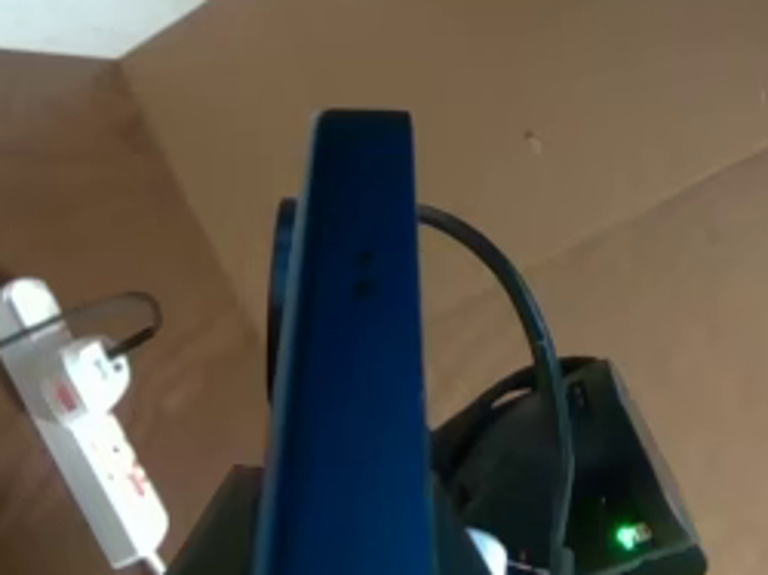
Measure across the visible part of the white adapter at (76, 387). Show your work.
True size ≈ 21.0 cm
Opposite edges: (19, 280), (160, 543)
Size in pixels = √((160 − 19)² + (543 − 280)²) = 298 px
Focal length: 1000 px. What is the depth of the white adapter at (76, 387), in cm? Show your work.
Depth = focal length × true size ÷ size in pixels = 1000 × 21.0 ÷ 298 = 70.5 cm
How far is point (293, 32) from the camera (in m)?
1.07
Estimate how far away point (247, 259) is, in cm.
110.8
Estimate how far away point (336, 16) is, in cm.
104.9
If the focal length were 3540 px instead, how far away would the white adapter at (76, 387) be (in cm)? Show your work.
Depth = focal length × true size ÷ size in pixels = 3540 × 21.0 ÷ 298 = 249.5 cm
